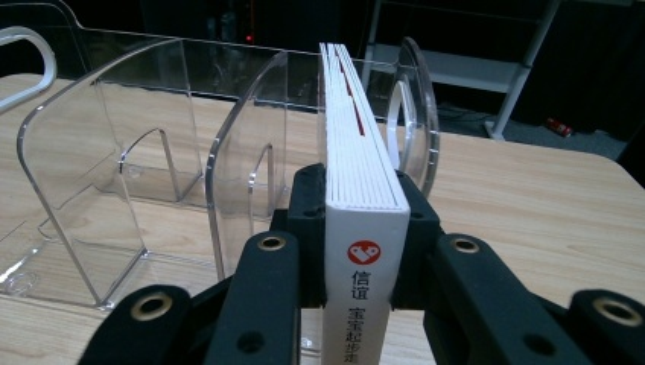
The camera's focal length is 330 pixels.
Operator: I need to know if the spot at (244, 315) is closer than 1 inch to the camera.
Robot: No
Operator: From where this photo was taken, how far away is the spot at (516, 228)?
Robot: Approximately 11.2 inches
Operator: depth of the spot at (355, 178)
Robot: Approximately 3.1 inches
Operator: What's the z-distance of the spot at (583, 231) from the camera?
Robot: Approximately 11.4 inches
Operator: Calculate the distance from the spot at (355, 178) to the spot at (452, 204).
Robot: Approximately 10.0 inches
